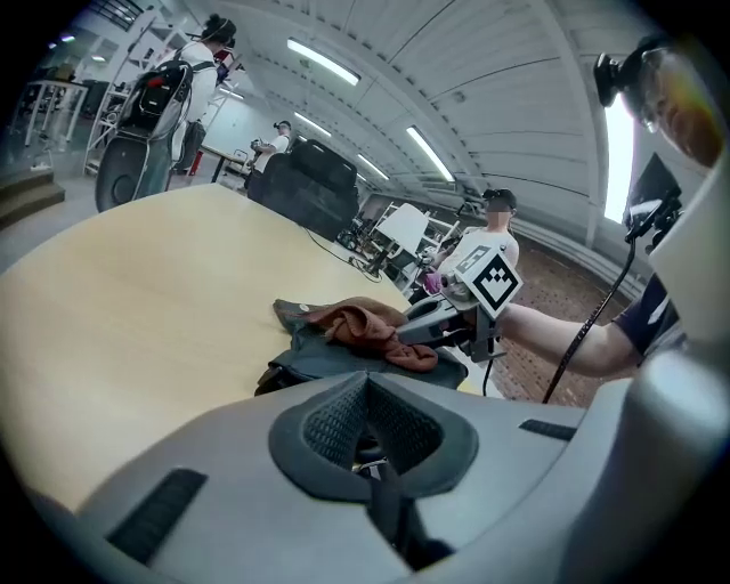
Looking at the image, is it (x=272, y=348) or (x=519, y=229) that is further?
(x=519, y=229)

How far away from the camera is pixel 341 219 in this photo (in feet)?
2.74

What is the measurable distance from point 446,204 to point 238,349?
447.3 centimetres

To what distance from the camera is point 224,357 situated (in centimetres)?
13.9

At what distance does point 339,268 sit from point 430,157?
2941mm

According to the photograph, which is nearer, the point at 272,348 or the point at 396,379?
the point at 396,379

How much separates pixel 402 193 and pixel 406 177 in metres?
0.49

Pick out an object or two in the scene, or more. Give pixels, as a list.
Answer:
- dark strap (391, 510)
- cloth (366, 325)

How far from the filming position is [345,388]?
0.09 metres

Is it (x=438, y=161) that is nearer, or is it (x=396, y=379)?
(x=396, y=379)

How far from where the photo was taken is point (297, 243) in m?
0.54

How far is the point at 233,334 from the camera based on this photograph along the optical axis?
0.17m

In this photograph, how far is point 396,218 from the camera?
742 millimetres

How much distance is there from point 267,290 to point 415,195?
15.992 feet

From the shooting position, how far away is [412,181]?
3.95 meters

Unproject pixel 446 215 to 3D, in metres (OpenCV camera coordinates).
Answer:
(1.815, -1.667, 3.440)

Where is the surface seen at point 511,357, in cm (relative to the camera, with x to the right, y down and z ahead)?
(226.8, 104.7, 208.7)

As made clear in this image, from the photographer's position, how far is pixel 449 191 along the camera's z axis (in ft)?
10.18
